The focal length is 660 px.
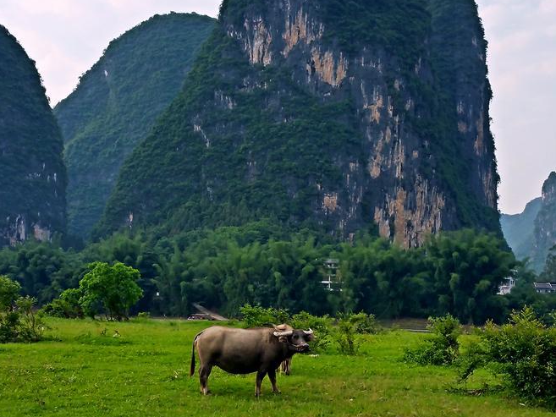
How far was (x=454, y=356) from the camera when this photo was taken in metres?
18.7

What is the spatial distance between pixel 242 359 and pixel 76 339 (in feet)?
40.4

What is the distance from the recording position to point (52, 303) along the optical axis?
4069cm

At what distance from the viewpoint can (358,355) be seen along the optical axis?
68.5ft

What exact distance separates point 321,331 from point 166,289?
154 feet

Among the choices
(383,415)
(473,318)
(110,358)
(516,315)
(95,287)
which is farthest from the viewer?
(473,318)

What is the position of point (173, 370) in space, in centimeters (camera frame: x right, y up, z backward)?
(-244, -379, -1544)

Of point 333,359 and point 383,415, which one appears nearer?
point 383,415

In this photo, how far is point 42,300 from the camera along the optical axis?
67656mm

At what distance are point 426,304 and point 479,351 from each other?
161 feet

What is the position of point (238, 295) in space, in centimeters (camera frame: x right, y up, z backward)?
(-384, -842, -6394)

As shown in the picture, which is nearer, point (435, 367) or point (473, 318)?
point (435, 367)

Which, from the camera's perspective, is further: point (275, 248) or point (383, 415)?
point (275, 248)

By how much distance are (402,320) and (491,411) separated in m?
50.8

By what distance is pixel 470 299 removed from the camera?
58.3 m

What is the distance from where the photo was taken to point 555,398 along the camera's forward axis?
12.7 m

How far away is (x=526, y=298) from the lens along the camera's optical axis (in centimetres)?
6080

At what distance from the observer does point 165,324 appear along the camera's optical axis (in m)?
38.5

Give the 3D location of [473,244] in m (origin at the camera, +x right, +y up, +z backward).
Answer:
(17.71, -3.24, -60.41)

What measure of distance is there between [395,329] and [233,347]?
39357mm

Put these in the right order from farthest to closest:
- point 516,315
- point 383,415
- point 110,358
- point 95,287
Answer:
point 95,287, point 110,358, point 516,315, point 383,415

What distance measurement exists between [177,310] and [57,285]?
1220cm

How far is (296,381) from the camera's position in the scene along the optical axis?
1465 centimetres
